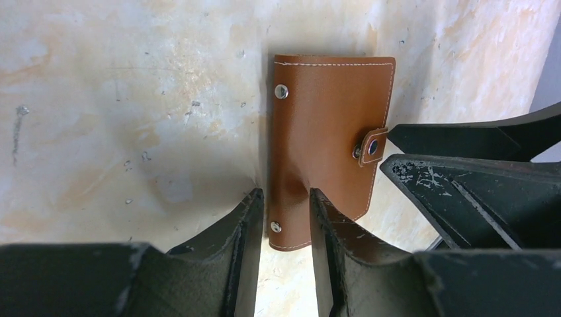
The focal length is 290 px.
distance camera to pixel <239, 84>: 0.12 meters
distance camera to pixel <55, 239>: 0.10 meters
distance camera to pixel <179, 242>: 0.13 meters
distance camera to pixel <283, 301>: 0.20 meters
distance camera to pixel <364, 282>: 0.05 meters
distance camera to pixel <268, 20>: 0.12 meters
